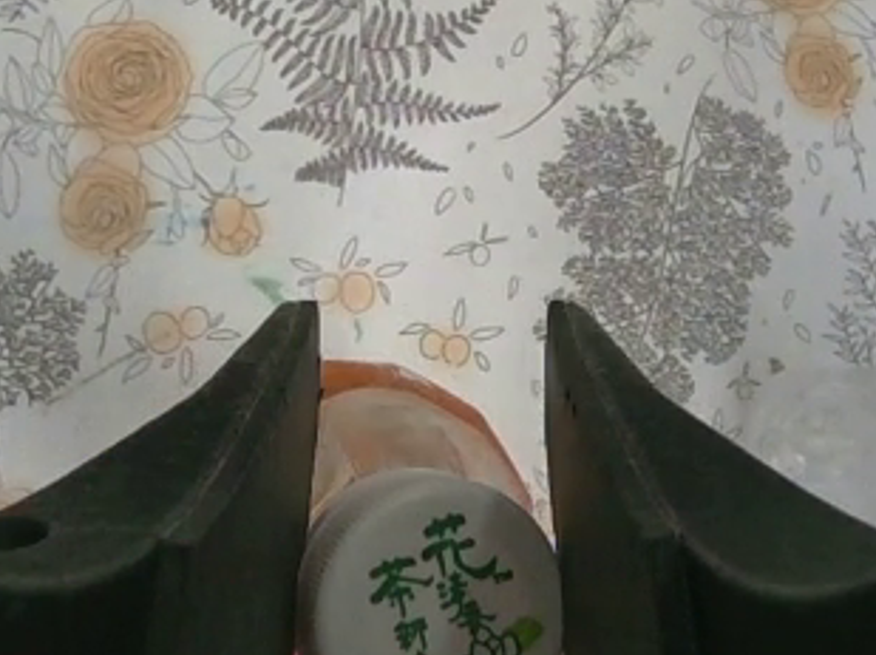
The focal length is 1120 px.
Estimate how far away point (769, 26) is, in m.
0.40
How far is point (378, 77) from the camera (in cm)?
36.7
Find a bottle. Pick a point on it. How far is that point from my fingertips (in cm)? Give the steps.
Where the fingertips would meet: at (435, 331), depth ≈ 14.9 cm
Bottle: at (435, 438), depth ≈ 16.2 cm
Forward = object depth - fingertip depth = 16.2 - 14.9 = 1.3 cm
Right of the fingertips ≈ 0.0 cm
Down from the fingertips ≈ 1.7 cm
Straight-line distance = sqrt(forward^2 + right^2 + down^2) = sqrt(1.3^2 + 0.0^2 + 1.7^2) = 2.1 cm
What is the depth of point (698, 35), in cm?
39.1
